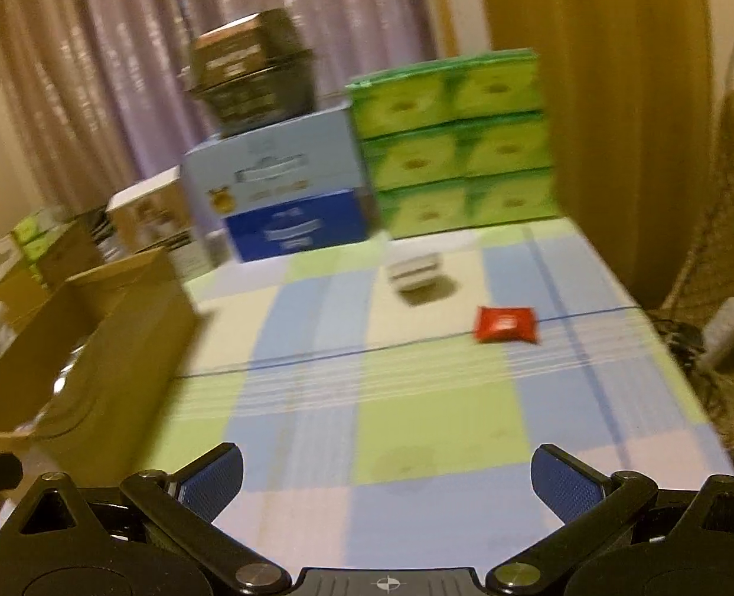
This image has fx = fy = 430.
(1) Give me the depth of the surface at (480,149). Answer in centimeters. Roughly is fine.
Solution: 58 cm
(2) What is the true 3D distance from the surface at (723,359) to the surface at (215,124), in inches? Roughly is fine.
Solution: 39 in
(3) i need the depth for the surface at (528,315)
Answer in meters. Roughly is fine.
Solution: 0.44 m
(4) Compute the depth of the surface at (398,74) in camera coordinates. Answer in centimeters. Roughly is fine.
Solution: 54 cm
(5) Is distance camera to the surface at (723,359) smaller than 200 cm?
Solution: yes
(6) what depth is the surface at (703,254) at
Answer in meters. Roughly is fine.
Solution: 0.74 m
